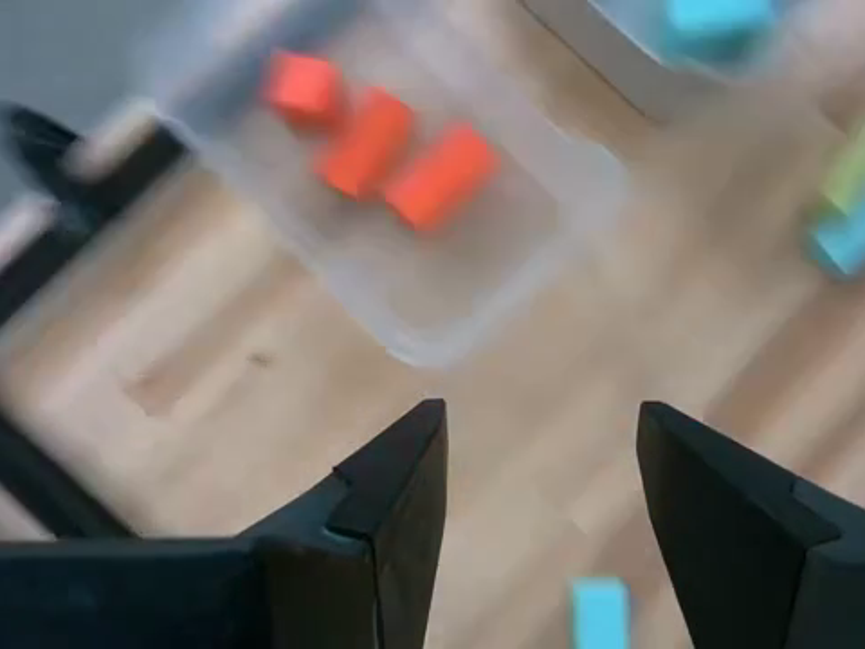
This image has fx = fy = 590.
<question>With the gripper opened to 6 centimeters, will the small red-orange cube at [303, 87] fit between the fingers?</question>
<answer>yes</answer>
